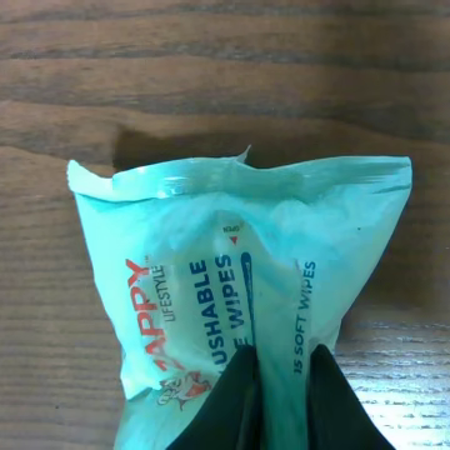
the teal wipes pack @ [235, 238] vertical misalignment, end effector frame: up by 0.8 inches
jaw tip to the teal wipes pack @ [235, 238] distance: 1.4 inches
